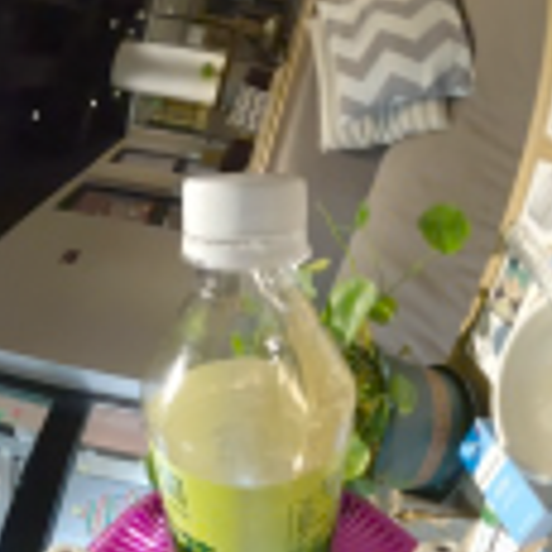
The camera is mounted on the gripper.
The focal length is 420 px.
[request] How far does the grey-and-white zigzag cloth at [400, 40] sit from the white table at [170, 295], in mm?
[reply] 1978mm
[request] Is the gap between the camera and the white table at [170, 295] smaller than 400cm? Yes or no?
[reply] Yes
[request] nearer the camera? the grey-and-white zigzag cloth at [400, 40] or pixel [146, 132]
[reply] The grey-and-white zigzag cloth at [400, 40]
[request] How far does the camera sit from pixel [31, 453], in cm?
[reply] 124.0cm
